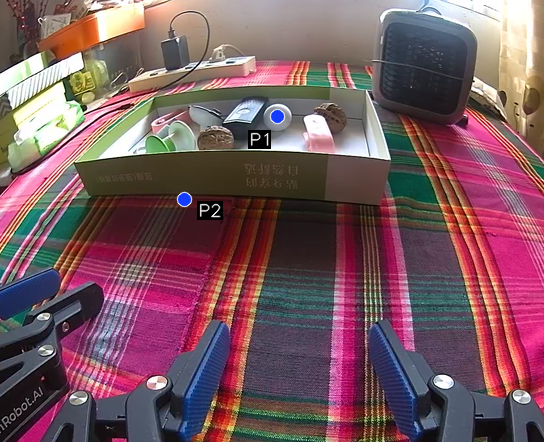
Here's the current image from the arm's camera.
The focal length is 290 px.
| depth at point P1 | 24.9 centimeters |
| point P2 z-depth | 19.6 centimeters |
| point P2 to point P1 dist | 11.6 centimeters |
